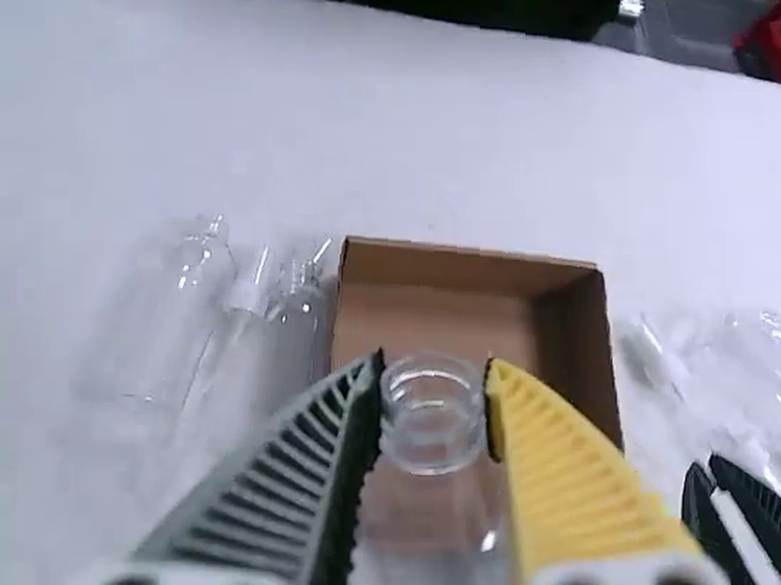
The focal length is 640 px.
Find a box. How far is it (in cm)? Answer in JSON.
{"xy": [531, 313], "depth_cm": 42.3}
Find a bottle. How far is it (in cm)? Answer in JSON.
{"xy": [433, 512], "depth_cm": 35.1}
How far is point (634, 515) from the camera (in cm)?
8.6
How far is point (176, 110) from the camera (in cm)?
42.4
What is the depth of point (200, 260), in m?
0.380
